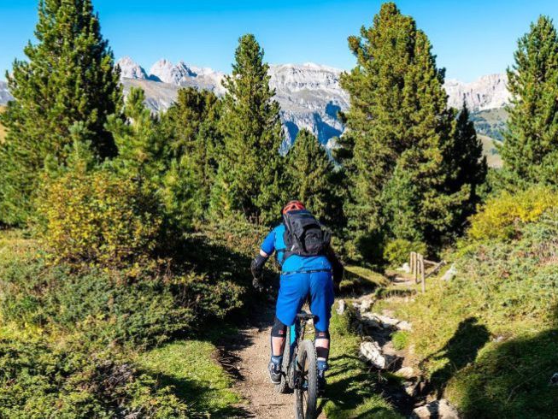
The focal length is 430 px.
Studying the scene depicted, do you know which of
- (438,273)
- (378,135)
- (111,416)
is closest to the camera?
(111,416)

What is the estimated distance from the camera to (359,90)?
4278 centimetres

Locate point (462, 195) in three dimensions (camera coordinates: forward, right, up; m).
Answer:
(34.10, 14.49, 1.12)

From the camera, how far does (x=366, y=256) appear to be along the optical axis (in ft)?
117

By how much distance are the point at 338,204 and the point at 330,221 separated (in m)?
2.64

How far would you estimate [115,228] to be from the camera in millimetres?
11237

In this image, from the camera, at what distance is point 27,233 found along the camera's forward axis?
22.4 metres

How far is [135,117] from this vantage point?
16.0m

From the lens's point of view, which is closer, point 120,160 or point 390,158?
point 120,160

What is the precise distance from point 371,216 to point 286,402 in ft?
105

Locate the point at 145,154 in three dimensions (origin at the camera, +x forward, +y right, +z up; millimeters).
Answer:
(15676, -4939, 2043)

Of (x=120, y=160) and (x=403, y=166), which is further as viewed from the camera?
(x=403, y=166)

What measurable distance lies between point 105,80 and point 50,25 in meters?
3.99

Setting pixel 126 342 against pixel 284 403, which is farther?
pixel 126 342

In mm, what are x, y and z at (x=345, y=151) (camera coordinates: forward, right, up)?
(46133, 7149, 6218)

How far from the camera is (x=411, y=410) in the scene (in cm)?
834

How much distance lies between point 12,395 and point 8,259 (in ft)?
32.5

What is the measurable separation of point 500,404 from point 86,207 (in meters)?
10.3

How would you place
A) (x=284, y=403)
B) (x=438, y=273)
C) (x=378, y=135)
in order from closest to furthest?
1. (x=284, y=403)
2. (x=438, y=273)
3. (x=378, y=135)

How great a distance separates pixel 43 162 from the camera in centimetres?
2422

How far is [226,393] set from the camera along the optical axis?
23.5ft

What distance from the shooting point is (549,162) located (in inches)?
1019

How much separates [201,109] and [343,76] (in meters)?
17.5
